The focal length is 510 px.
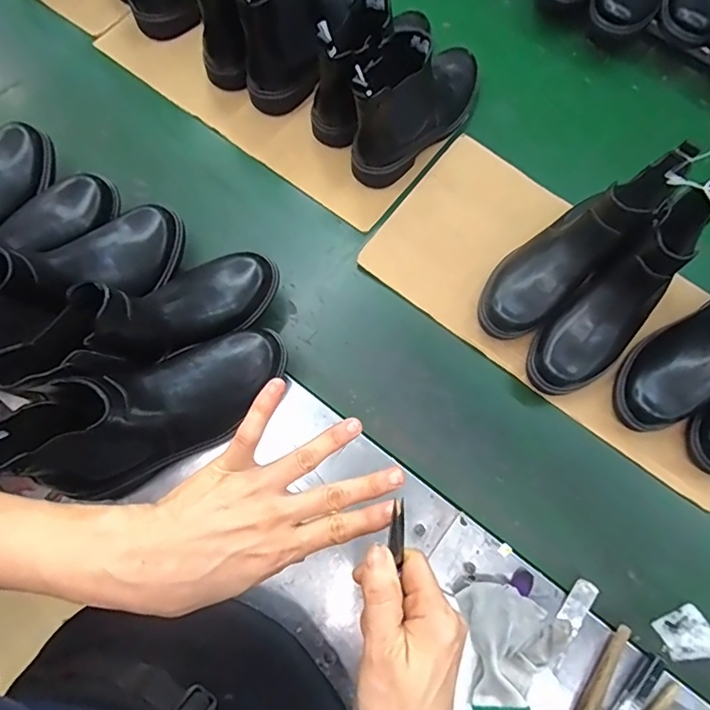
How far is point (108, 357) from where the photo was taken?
469mm

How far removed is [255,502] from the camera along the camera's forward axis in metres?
0.298

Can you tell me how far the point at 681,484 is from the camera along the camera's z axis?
60.3cm

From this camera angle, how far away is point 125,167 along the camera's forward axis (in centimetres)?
70.8

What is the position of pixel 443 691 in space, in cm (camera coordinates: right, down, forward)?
(4.7, 18.0, 27.1)

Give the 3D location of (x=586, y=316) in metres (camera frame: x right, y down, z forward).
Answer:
(0.272, -0.045, 0.595)

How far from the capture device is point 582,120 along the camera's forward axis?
77.6 cm

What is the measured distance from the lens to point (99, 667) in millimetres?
332

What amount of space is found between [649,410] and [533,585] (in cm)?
23.9

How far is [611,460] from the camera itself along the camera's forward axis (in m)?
0.608

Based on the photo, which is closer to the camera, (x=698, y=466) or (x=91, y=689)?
(x=91, y=689)

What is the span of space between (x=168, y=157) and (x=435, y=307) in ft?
1.421

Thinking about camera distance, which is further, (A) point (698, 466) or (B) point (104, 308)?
(A) point (698, 466)

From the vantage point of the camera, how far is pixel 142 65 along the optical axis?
788 mm

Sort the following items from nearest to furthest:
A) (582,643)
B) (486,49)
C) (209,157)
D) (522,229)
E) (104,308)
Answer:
(104,308), (582,643), (522,229), (209,157), (486,49)

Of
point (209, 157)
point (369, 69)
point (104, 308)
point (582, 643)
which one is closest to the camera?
point (104, 308)

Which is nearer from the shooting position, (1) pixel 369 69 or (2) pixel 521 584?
(2) pixel 521 584

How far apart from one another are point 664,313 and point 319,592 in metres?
0.559

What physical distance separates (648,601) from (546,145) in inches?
24.82

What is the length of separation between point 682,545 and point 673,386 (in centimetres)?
18.6

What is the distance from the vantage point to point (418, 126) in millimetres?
666

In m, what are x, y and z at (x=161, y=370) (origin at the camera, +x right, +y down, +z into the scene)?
(-0.194, 0.016, 0.511)

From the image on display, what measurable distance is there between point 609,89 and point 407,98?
1.267 feet
